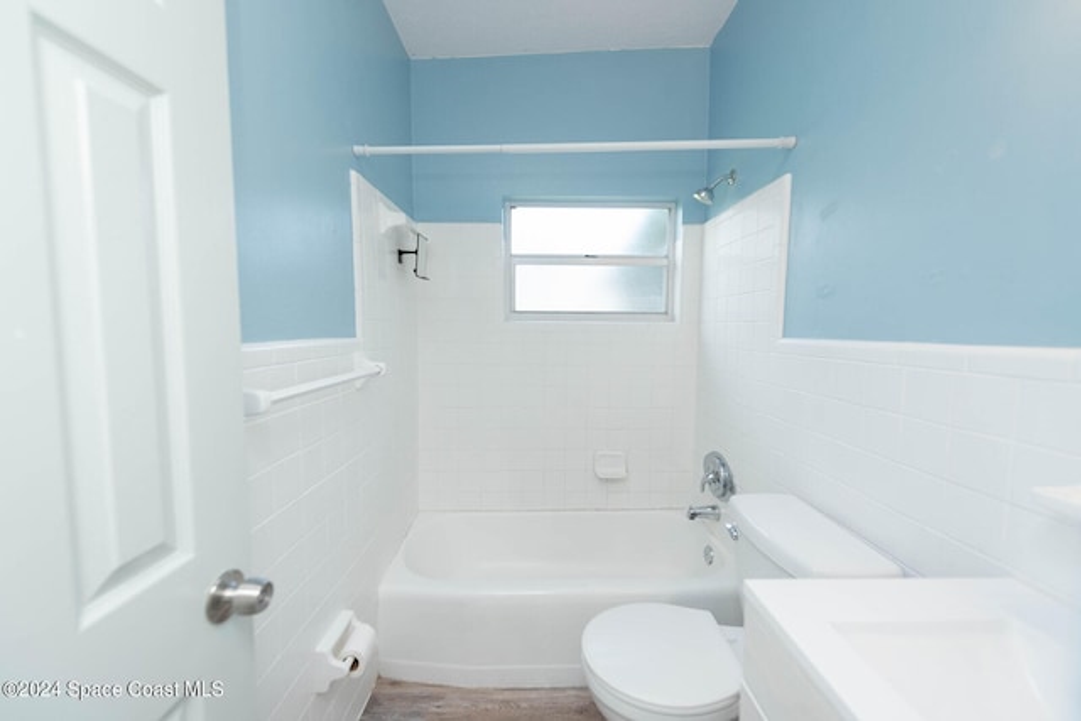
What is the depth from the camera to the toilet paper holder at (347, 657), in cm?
123.4
